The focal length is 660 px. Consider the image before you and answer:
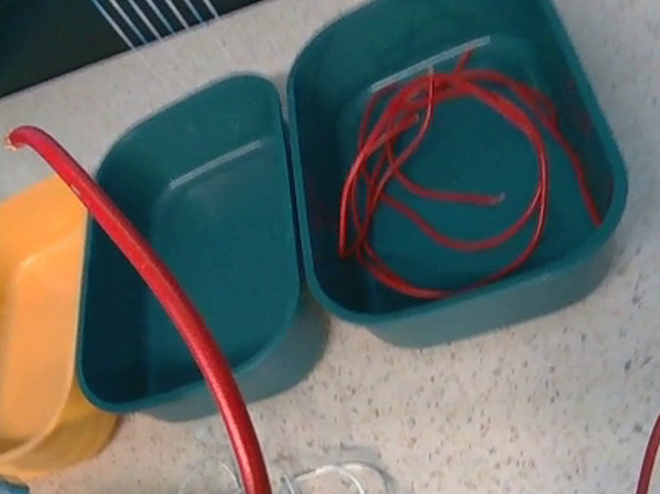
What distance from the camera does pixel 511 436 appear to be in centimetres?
33.8

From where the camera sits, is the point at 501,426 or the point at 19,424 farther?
the point at 19,424

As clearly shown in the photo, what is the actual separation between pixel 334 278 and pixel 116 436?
0.204 meters

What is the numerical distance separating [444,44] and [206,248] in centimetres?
22.4

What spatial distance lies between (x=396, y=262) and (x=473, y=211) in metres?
0.055

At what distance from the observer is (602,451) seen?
1.041 ft

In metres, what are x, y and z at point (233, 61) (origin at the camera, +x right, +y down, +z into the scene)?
(-0.090, -0.170, 0.614)

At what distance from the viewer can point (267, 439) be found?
1.295 ft

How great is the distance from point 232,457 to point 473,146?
252 millimetres

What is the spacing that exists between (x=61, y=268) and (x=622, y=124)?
0.446m

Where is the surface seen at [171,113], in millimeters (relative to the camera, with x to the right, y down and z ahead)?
(-122, -102, 505)

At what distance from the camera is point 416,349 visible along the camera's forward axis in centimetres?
38.6

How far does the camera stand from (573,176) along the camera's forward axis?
1.289 feet

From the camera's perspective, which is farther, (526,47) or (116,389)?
(526,47)

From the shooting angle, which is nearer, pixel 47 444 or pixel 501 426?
pixel 501 426

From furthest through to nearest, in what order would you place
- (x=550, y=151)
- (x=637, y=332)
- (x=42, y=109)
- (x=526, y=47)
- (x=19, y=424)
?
(x=42, y=109) → (x=19, y=424) → (x=526, y=47) → (x=550, y=151) → (x=637, y=332)

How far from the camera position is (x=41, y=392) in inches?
19.54

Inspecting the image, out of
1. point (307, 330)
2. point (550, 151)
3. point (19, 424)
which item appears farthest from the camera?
point (19, 424)

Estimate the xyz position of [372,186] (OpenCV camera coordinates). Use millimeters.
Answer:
(27, -39, 448)

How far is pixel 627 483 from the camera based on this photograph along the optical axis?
0.306 metres

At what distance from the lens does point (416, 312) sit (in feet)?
1.053

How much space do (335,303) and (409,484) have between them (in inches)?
4.11

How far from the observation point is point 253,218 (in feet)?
1.613
